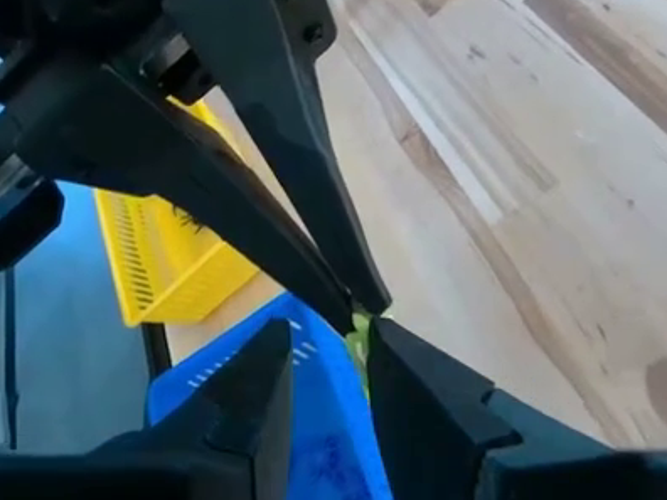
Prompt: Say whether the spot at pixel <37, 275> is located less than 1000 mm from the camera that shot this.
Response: No

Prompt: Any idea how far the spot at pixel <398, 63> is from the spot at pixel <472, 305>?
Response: About 175 mm, straight-line.

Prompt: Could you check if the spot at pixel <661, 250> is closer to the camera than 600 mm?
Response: Yes

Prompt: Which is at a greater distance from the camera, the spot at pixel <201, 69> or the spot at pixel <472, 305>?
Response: The spot at pixel <472, 305> is further.

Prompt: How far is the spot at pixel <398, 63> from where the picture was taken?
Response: Its depth is about 366 mm.

